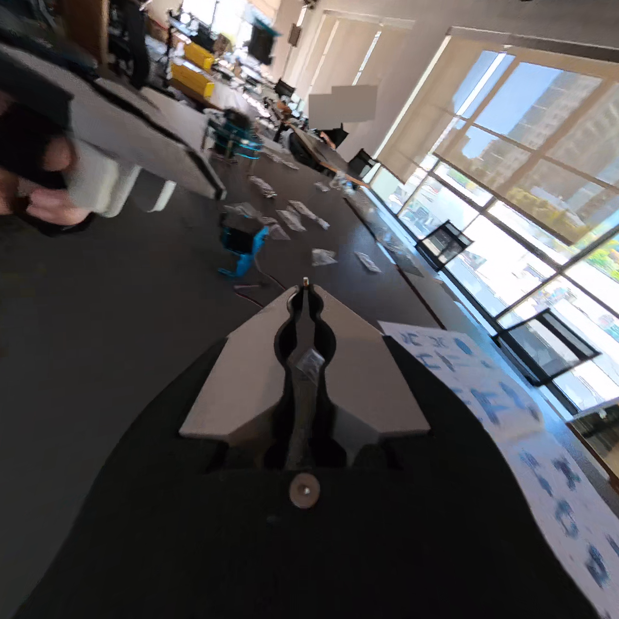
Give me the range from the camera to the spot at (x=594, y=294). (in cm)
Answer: 255.4 cm
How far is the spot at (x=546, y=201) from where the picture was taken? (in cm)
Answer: 294.2 cm
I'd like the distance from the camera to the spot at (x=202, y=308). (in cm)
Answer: 26.5 cm
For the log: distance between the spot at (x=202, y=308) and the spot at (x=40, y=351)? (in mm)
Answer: 120 mm
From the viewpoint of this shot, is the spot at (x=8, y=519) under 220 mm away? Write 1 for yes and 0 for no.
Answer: 1
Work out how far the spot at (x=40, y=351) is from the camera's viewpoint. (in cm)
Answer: 17.3 cm
